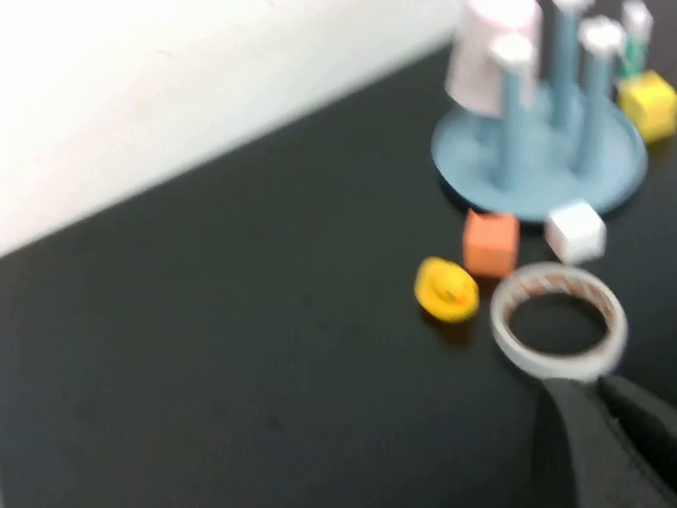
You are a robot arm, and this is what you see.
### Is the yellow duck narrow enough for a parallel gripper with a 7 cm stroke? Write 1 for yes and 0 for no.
1

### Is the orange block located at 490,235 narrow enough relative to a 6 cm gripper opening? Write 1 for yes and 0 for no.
1

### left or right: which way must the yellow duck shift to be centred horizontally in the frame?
Left

